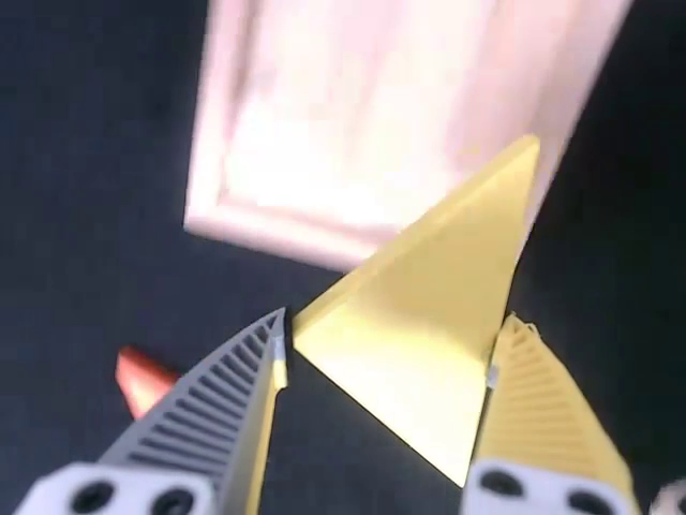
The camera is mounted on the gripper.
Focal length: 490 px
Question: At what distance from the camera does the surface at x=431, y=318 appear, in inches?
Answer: 4.7 in

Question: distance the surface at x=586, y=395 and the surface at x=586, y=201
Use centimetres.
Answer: 8.1 cm

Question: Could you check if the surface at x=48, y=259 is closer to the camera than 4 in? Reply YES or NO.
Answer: NO

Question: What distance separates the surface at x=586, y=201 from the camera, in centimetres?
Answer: 17.1 cm

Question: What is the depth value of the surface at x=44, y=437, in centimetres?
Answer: 24.7 cm

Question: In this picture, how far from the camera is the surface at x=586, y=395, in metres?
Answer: 0.197 m

